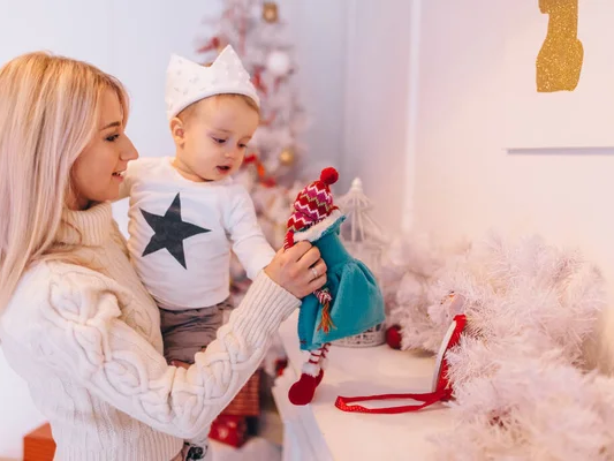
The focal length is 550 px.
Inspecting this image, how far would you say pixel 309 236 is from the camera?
1095 millimetres

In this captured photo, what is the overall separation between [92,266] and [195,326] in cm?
33

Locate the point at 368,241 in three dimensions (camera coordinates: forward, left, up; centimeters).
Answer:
(165, -18, -3)

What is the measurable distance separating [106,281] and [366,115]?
161 centimetres

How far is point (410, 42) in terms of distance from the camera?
194cm

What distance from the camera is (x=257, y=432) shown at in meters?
2.31

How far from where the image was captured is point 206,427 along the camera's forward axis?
3.80 ft

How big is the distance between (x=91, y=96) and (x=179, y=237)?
1.24 ft

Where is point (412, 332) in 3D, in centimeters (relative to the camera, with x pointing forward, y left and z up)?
(140, -27, -26)

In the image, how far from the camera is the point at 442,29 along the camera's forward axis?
1698 millimetres

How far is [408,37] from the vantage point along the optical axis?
6.43 ft

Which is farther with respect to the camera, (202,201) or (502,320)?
(202,201)

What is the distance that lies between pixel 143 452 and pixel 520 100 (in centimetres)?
110

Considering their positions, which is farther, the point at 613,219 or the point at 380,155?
the point at 380,155

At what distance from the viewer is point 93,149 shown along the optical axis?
1088 mm

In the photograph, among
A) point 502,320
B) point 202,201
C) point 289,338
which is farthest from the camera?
point 289,338

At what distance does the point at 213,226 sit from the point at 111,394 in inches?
18.0

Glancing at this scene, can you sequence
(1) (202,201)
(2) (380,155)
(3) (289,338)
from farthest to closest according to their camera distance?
(2) (380,155)
(3) (289,338)
(1) (202,201)

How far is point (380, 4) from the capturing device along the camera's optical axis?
2.24m

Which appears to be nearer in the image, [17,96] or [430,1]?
[17,96]

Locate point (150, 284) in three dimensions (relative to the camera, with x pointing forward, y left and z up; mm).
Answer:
(1301, 368, -126)

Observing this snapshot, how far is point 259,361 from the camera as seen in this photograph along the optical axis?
1.07 metres

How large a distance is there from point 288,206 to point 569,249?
3.99ft
